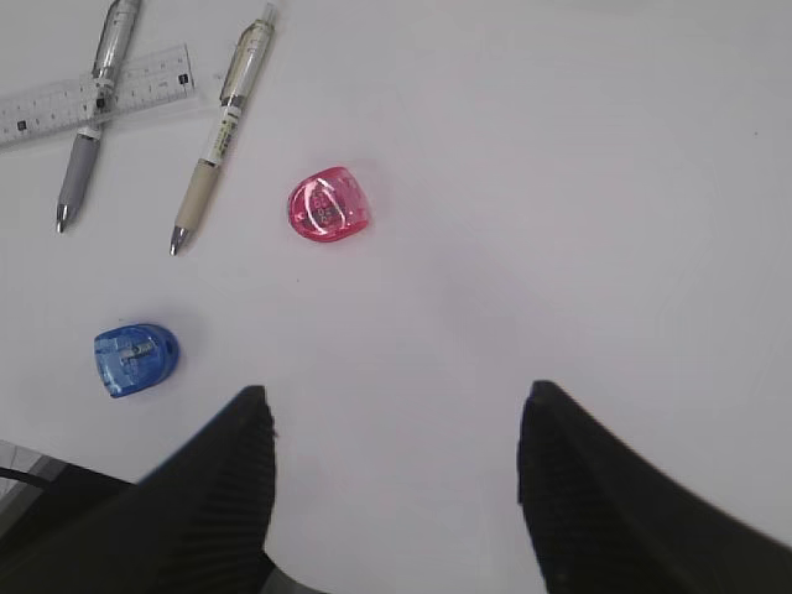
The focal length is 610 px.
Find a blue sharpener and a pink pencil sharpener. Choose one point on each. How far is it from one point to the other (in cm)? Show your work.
Blue sharpener: at (136, 355), depth: about 32.8 cm
Pink pencil sharpener: at (328, 204), depth: about 32.5 cm
Difference in the image plane: about 13.1 cm
Depth difference = 32.8 - 32.5 = 0.3 cm
Total distance = sqrt(difference in the image plane^2 + depth difference^2) = sqrt(13.1^2 + 0.3^2) = 13.1 cm
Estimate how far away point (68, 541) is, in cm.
7.0
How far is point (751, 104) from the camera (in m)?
0.330
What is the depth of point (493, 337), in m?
0.335
